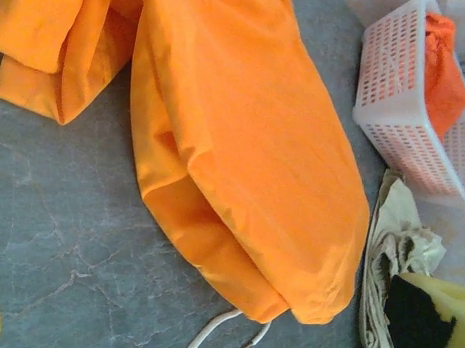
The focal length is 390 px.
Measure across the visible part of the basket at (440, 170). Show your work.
Real size: about 33.1 cm
Edge pixels: (381, 19), (444, 204)
Apparent size = sqrt((444 - 381)^2 + (204 - 19)^2) = 195 px
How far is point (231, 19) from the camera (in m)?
0.329
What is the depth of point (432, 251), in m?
0.605
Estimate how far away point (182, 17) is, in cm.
22.2
